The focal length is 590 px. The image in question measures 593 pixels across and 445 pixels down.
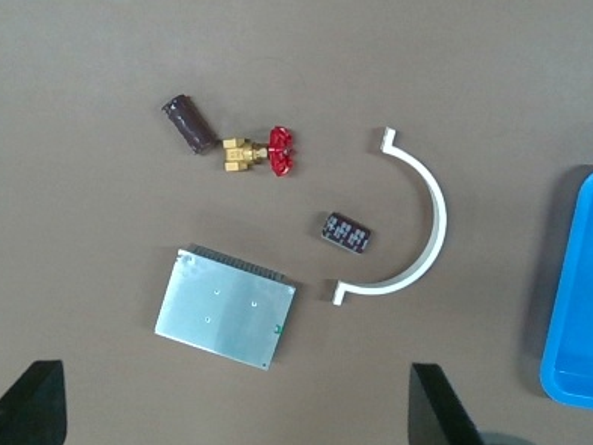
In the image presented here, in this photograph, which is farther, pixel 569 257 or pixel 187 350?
pixel 187 350

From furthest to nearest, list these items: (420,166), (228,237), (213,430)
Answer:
1. (213,430)
2. (228,237)
3. (420,166)

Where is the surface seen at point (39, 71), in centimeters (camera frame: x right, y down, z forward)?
(-28.2, -16.6, 61.9)

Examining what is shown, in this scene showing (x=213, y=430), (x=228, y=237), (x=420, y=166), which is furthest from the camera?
(x=213, y=430)

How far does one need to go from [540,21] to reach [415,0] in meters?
0.13

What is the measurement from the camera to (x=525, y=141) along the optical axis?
2.066 ft

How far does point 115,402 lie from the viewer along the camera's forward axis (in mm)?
693

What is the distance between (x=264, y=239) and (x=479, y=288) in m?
0.24

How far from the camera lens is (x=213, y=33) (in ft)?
2.00

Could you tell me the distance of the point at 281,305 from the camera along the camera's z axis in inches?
24.72

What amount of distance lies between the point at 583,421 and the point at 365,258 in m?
0.31

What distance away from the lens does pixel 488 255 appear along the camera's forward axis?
0.65m

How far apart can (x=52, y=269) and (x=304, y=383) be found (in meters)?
0.32

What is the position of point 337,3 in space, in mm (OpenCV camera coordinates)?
(43, -232, 603)

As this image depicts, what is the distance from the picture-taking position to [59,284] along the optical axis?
0.67m

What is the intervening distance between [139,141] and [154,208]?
0.08 m

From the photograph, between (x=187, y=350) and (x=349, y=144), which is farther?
(x=187, y=350)

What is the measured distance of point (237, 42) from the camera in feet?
2.01

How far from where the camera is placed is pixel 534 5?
602 millimetres

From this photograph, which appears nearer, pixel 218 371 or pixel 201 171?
pixel 201 171

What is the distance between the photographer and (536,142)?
630mm

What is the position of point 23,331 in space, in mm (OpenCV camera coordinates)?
(-318, 126, 677)

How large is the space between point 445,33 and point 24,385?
572 millimetres
